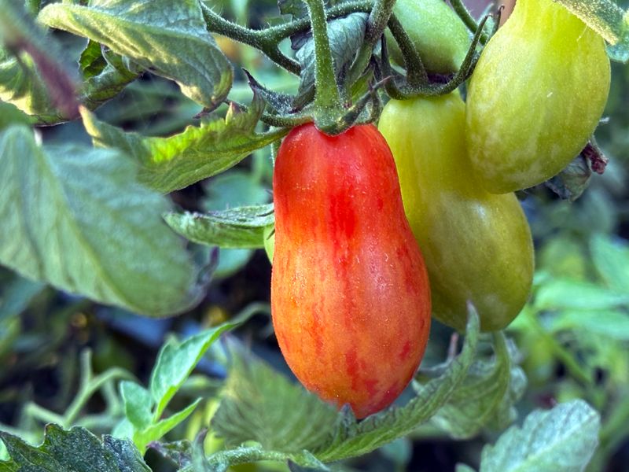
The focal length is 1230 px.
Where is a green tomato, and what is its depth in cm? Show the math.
Pixel: (458, 215)
Edges: (409, 100), (503, 326)
Apparent size = √((503 - 409)² + (326 - 100)²) = 245 px
True size ≈ 6.8 cm
Depth = focal length × true size / apparent size = 1230 × 6.8 / 245 = 34.1 cm
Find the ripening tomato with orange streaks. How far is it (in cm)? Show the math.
Pixel: (347, 270)
Edges: (314, 126), (365, 414)
Apparent size = √((365 - 314)² + (414 - 126)²) = 292 px
True size ≈ 7.4 cm
Depth = focal length × true size / apparent size = 1230 × 7.4 / 292 = 31.2 cm
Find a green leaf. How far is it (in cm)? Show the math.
Pixel: (188, 148)
Edges: (97, 145), (287, 132)
Apparent size = √((287 - 97)² + (145 - 132)²) = 190 px
True size ≈ 4.7 cm
Depth = focal length × true size / apparent size = 1230 × 4.7 / 190 = 30.4 cm
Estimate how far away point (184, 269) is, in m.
0.254
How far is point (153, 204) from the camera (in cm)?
25.4
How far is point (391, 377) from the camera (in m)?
0.316
